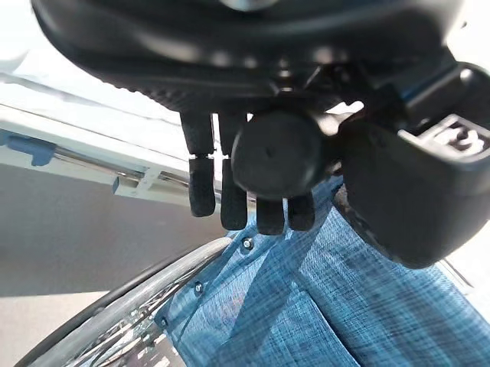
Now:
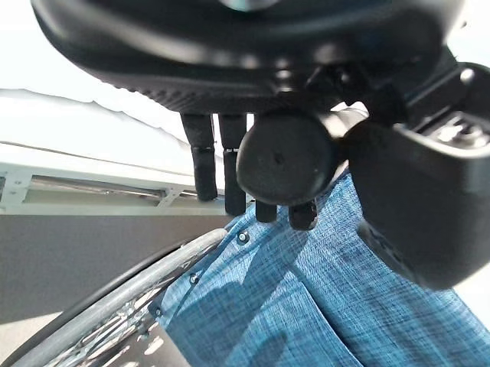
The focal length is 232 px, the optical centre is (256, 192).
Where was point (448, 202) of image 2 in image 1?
on the gripper
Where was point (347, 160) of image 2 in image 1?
on the gripper
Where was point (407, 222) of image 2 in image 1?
on the gripper
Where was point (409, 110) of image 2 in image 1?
on the gripper
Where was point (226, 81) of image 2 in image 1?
on the gripper
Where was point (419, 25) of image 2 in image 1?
on the gripper
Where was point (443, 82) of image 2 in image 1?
on the gripper
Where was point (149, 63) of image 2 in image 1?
on the gripper
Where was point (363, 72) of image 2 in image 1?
on the gripper
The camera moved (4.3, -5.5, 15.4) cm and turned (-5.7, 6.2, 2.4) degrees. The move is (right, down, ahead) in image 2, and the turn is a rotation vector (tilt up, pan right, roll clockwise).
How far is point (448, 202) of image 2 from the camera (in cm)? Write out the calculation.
In image 1: it moves with the camera, so can't triangulate
Estimated depth ≈ 5.3 cm
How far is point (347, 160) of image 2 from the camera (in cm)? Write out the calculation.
In image 1: it moves with the camera, so can't triangulate
Estimated depth ≈ 7.6 cm
